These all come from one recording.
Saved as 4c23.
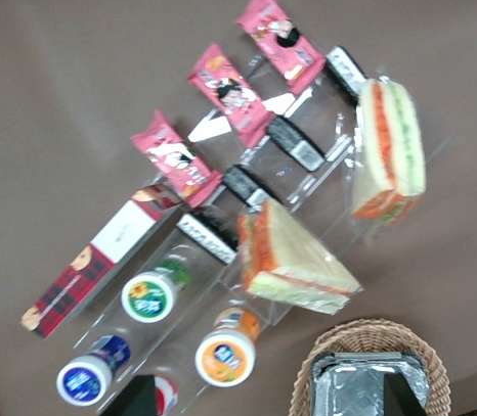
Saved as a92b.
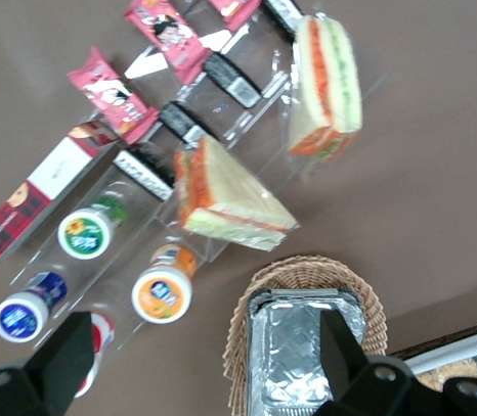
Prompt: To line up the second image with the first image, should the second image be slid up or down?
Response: down

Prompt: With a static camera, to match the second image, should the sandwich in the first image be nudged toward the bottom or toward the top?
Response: toward the top

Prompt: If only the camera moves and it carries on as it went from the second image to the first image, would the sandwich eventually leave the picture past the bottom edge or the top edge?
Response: the bottom edge

